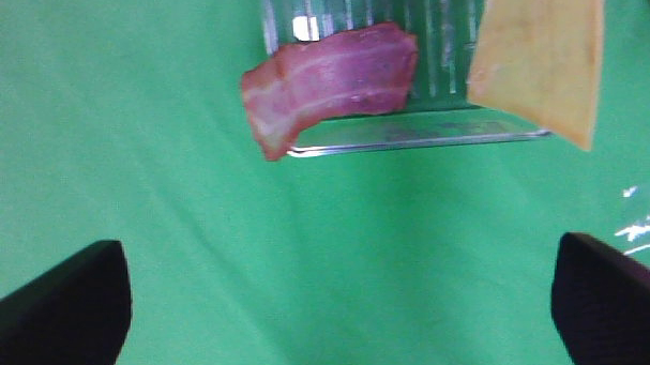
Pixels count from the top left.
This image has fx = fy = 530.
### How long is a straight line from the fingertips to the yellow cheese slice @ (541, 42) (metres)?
0.174 m

